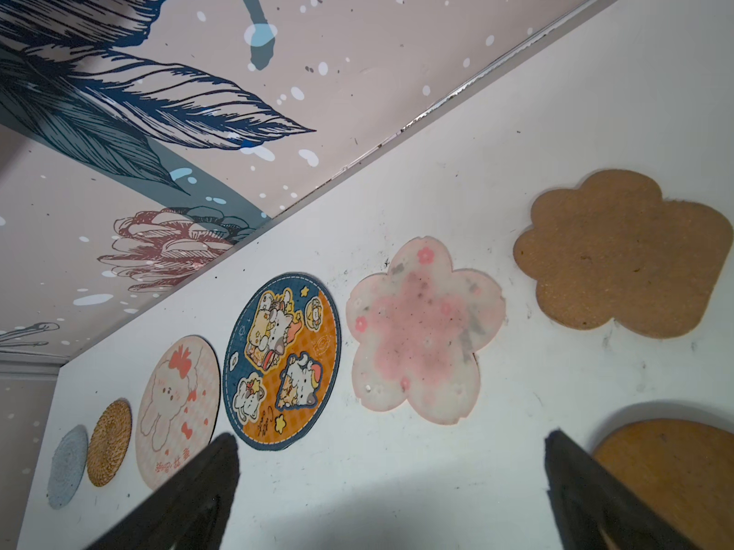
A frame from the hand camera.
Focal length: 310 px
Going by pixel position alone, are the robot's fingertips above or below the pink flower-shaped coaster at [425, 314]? below
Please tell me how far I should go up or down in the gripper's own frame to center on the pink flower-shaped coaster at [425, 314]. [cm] down by 7
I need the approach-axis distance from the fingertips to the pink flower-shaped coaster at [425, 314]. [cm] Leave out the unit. 17
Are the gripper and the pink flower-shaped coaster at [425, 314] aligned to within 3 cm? no
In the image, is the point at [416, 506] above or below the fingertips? below
